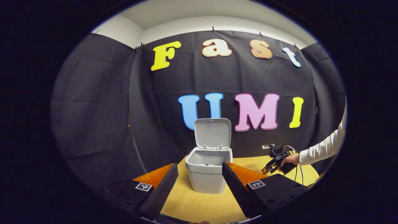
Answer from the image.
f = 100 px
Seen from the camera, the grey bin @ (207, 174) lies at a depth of 38.0 cm.
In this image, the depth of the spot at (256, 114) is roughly 64.7 cm.
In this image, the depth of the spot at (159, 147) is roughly 86.2 cm.
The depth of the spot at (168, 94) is 74.6 cm.
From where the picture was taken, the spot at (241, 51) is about 57.6 cm away.
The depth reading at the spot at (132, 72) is 69.7 cm.
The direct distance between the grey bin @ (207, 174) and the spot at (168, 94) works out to 67.0 cm.
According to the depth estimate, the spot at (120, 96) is 63.0 cm from the camera.
